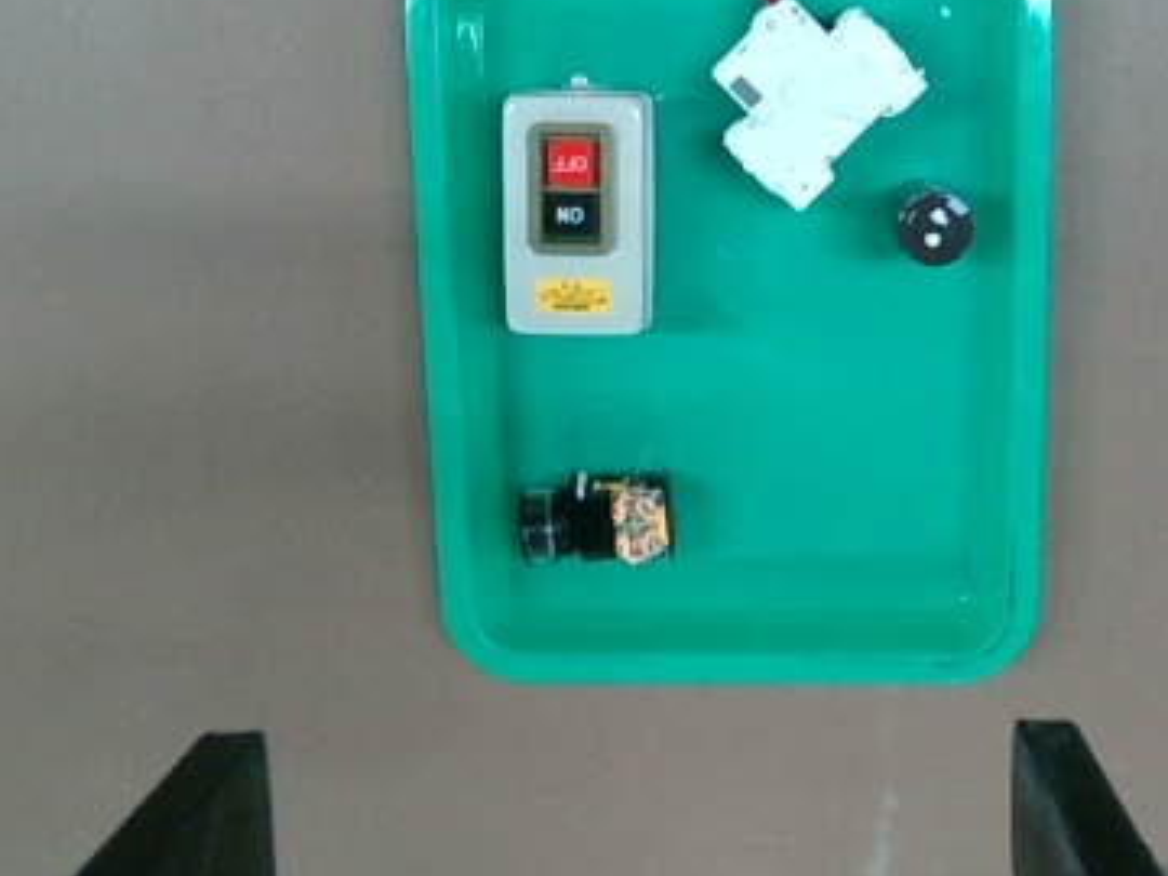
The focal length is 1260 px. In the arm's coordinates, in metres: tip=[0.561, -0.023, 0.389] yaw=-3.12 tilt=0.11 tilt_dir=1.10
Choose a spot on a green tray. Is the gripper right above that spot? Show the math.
Green tray: at (835, 397)
Going straight down, the gripper lands at: (752, 247)
Gap right in the picture ≈ 0.037 m
Gap up in the picture ≈ -0.069 m
Picture right, in the arm's axes = (cos(yaw), sin(yaw)) = (cos(-3.12), sin(-3.12)) = (-1.000, -0.022)
Picture up, in the arm's axes = (-sin(yaw), cos(yaw)) = (0.022, -1.000)
Move = gap right × picture right + gap up × picture up = 0.037 × (-1.000, -0.022) + (-0.069) × (0.022, -1.000) = (-0.039, 0.068) m
Goal = tip + move = (0.561, -0.023) + (-0.039, 0.068) = (0.522, 0.045) m
Length of the move = √((-0.039)² + 0.068²) = 0.078 m
Lined up (within 0.02 m)? 0.078 ≥ 0.02, so no
